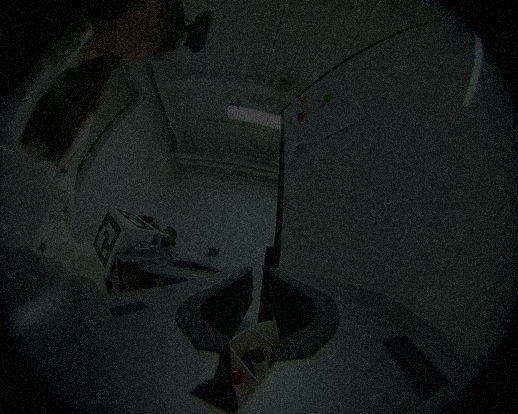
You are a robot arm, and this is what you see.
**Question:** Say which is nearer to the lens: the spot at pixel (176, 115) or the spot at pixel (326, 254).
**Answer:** spot at pixel (326, 254)

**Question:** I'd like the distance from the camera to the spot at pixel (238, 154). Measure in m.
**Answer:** 2.08

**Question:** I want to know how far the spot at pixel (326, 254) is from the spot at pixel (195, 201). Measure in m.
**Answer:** 2.33

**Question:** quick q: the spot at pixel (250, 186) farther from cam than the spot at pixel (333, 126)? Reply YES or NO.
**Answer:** YES.

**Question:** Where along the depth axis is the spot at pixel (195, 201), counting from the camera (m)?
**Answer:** 2.11

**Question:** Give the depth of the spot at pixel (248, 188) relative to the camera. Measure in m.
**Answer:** 2.37

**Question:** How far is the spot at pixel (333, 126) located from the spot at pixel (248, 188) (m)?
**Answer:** 2.19

